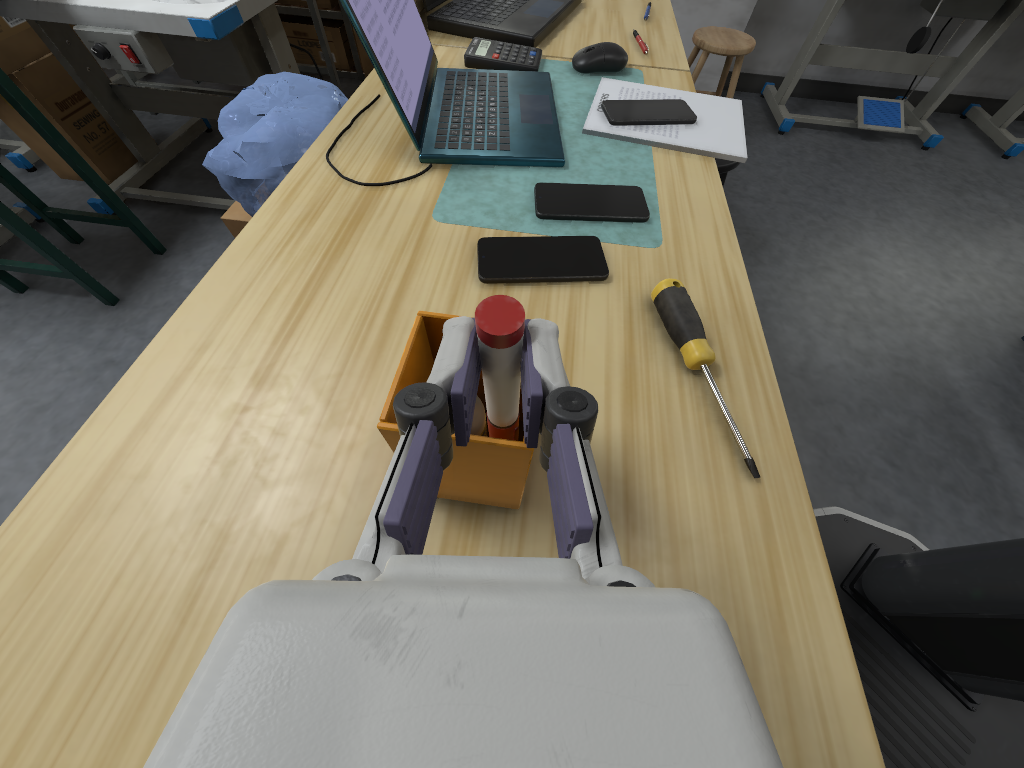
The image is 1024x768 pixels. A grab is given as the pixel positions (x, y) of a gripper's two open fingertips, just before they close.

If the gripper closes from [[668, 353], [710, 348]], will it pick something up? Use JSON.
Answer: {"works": true}

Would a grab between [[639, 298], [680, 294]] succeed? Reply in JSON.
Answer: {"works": false, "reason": "off_balance"}

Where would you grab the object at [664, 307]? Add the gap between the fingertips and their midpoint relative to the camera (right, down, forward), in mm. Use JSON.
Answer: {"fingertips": [[656, 345], [711, 335]], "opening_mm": 63, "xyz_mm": [177, -45, 379]}

